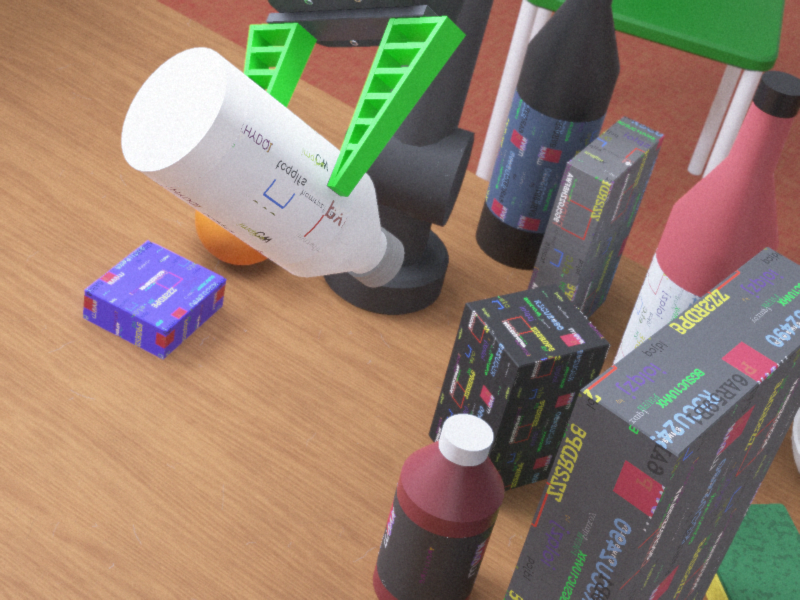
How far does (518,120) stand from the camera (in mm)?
1137

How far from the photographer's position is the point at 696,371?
68.4 centimetres

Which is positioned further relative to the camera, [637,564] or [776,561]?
[776,561]

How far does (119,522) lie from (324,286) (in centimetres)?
30.0

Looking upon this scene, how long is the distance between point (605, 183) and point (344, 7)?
363 millimetres

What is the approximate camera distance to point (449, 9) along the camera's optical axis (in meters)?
0.698

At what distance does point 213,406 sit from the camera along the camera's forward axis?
1.009 m

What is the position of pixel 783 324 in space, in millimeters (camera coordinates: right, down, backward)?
(197, 13, -728)

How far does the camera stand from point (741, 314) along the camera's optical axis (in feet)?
2.388

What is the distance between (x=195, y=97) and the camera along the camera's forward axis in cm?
63.3

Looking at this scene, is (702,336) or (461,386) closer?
(702,336)

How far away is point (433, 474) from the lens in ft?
2.741

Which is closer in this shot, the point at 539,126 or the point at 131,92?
the point at 539,126

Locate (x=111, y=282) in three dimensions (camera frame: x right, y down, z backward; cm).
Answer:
(-21.4, -1.3, -104.8)

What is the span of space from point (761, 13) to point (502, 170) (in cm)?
139.7

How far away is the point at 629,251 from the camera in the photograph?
2.599 meters

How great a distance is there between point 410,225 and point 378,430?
6.68 inches

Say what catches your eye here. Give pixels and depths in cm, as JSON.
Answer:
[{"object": "bottle", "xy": [255, 170], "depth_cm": 64.0}]
